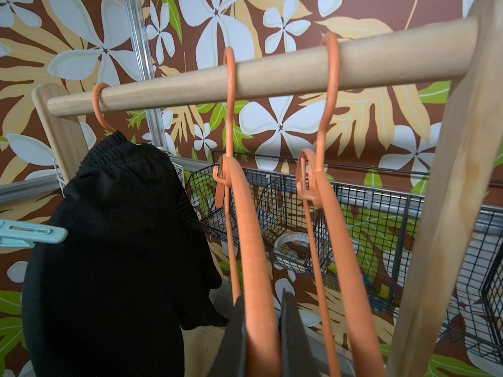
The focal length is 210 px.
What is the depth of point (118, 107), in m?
0.261
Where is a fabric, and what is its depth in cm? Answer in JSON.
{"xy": [120, 284], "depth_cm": 25.2}
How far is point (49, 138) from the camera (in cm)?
34.5
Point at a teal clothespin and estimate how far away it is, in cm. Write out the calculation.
Position in the image: (11, 233)
Opposite edges: (7, 247), (11, 220)
Size in the image = √((11 - 7)² + (247 - 220)²) = 27 px
Actual size ≈ 2.4 cm
Distance = focal length × actual size / size in the image = 210 × 2.4 / 27 = 18.7 cm
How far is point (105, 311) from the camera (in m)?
0.224
